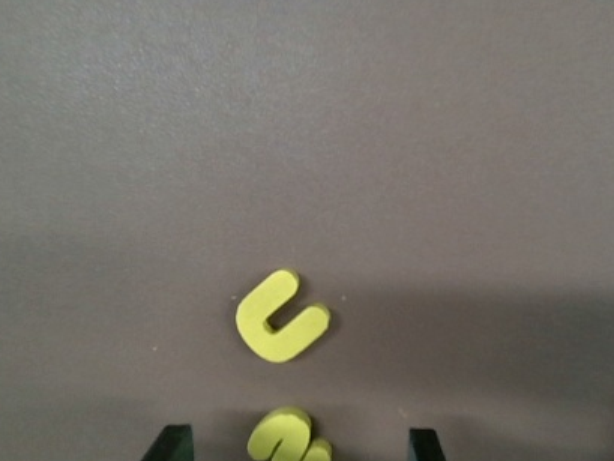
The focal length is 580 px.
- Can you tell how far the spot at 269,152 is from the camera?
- About 180 mm
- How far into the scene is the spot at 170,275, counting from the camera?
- About 185 mm
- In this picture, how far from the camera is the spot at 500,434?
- About 176 mm
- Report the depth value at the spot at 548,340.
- About 173 mm
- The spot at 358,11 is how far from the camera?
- About 175 mm
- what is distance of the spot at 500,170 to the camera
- About 173 mm
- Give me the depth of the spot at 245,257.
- About 182 mm
